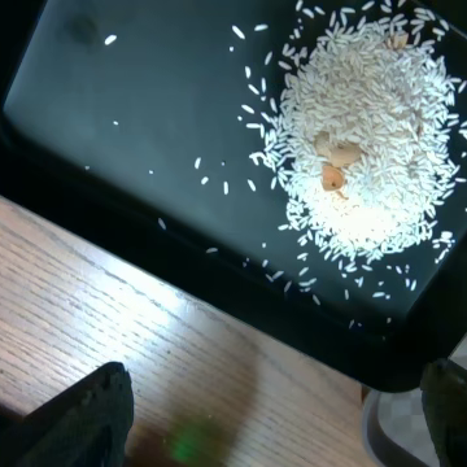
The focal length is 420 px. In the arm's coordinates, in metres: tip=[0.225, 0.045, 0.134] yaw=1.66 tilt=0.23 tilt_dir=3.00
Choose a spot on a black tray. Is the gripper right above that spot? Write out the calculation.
Black tray: pixel (25, 148)
Where the gripper would land: (260, 235)
Gap right in the image ≈ -0.122 m
Gap up in the image ≈ 0.046 m
Image right, in the arm's axes = (cos(yaw), sin(yaw)) = (cos(1.66), sin(1.66)) = (-0.089, 0.996)
Image up, in the arm's axes = (-sin(yaw), cos(yaw)) = (-0.996, -0.089)
Move = gap right · image right + gap up · image up = -0.122 · (-0.089, 0.996) + 0.046 · (-0.996, -0.089) = (-0.035, -0.126) m
New position = tip + move = (0.225, 0.045) + (-0.035, -0.126) = (0.190, -0.081) m
Length of the move = √((-0.035)² + (-0.126)²) = 0.131 m
Lined up (within 0.02 m)? 0.131 ≥ 0.02, so no
